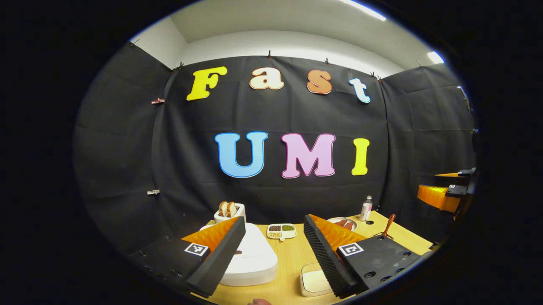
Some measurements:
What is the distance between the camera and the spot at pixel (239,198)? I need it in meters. 0.790 m
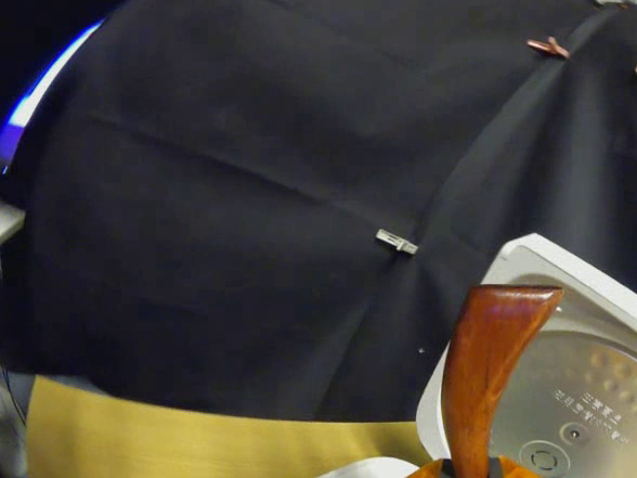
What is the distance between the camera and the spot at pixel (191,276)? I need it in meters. 0.952 m
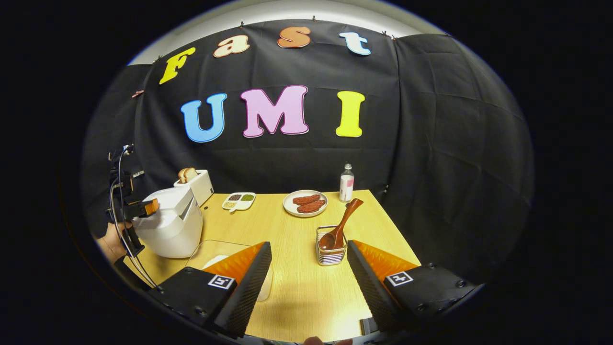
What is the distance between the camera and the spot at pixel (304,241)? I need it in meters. 0.464 m
